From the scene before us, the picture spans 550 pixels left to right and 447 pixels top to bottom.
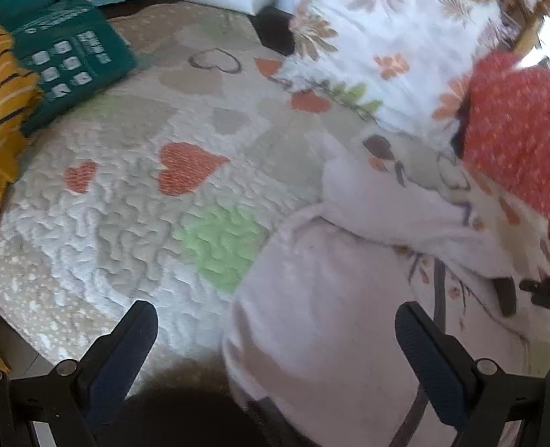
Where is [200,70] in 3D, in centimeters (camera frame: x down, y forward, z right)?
(-27.8, 48.1, -13.7)

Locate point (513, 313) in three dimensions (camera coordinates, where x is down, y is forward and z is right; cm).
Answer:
(15.2, 36.0, 39.4)

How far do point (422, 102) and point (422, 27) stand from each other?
0.17m

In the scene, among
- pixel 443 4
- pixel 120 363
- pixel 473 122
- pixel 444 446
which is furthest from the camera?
pixel 473 122

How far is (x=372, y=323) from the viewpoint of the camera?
28.2 cm

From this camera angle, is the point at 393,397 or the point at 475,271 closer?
the point at 393,397

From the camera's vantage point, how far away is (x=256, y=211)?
1.092 feet

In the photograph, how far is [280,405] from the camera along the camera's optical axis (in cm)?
20.6

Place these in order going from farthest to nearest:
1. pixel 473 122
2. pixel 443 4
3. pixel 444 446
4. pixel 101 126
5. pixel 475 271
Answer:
pixel 473 122, pixel 443 4, pixel 475 271, pixel 101 126, pixel 444 446

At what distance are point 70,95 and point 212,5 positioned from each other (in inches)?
18.41

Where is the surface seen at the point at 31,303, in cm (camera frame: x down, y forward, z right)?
(7.8, 20.9, -23.4)

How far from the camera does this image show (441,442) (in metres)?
0.22

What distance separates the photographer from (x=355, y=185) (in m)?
0.43

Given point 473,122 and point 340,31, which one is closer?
point 340,31

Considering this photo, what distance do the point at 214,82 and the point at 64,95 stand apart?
10.13 inches

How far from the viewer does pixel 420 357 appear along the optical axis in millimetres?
84

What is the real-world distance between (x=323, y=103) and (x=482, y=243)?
0.41 meters

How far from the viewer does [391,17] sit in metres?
0.48

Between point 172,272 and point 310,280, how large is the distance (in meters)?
0.13

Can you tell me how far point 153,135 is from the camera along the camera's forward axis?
0.35 metres

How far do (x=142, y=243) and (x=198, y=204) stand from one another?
2.92 inches

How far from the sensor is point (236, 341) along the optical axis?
0.24 metres

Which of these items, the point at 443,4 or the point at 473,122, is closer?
the point at 443,4
